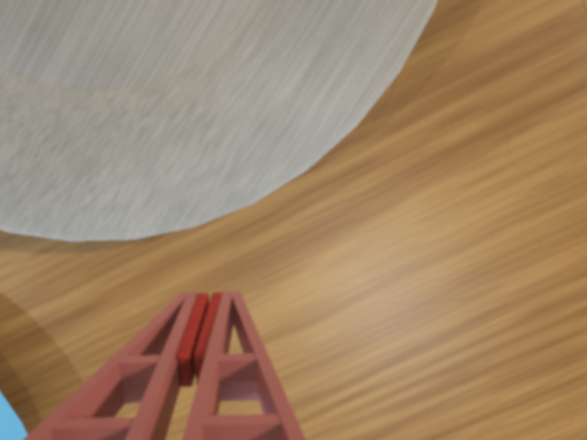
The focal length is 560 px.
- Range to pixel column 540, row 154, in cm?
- roughly 20.3 cm
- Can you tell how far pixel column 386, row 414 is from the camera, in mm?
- roughly 222 mm
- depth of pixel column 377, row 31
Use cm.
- roughly 18.2 cm
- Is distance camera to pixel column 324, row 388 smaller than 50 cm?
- yes
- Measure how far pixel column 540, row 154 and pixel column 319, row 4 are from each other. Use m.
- roughly 0.096 m
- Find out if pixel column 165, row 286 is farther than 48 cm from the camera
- no
